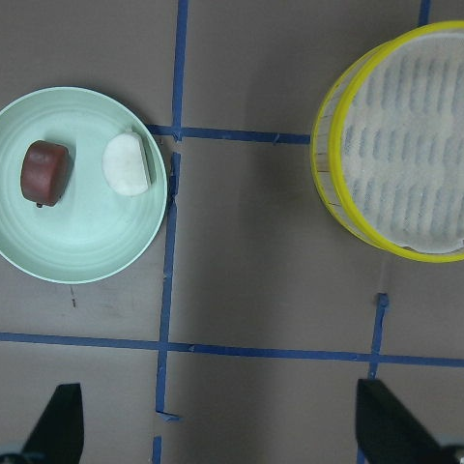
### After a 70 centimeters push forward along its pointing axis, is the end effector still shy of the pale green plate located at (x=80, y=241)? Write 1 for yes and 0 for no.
0

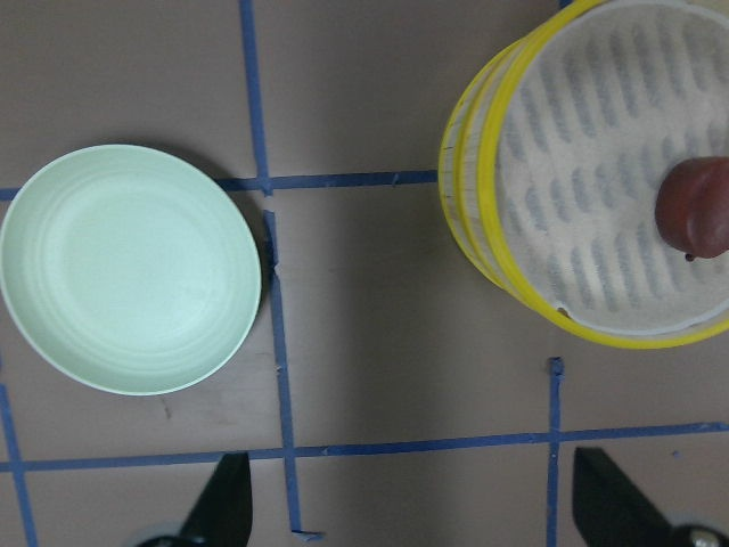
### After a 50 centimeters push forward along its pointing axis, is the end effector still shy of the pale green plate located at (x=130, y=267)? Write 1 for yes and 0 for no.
0

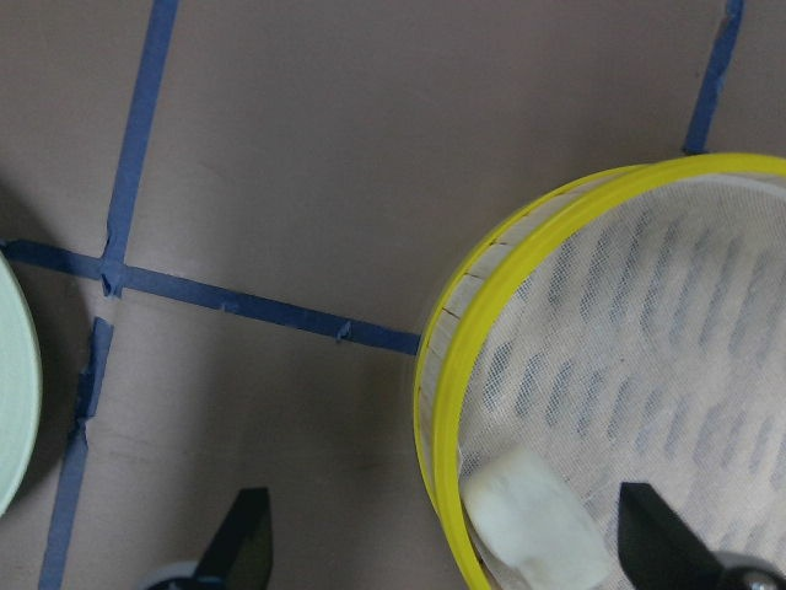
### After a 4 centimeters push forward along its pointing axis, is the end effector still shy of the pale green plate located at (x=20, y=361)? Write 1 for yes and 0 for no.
1

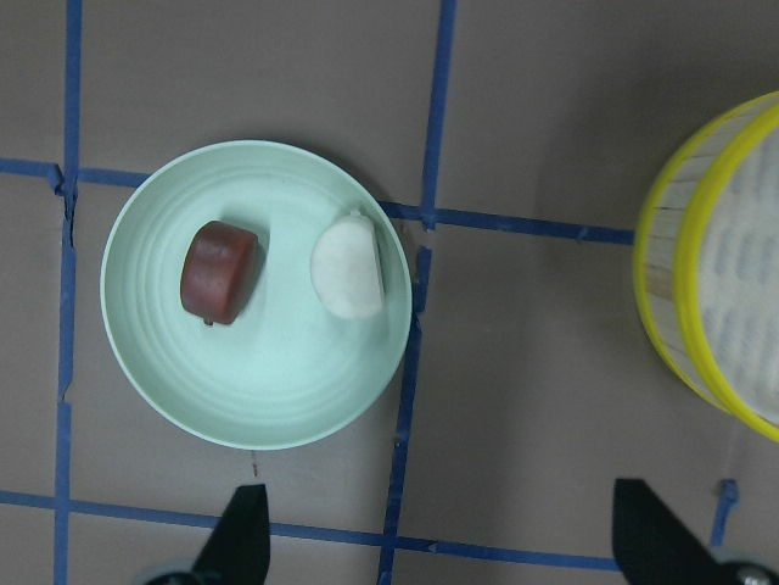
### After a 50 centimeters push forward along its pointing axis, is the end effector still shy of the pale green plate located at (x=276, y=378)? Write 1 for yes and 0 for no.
0

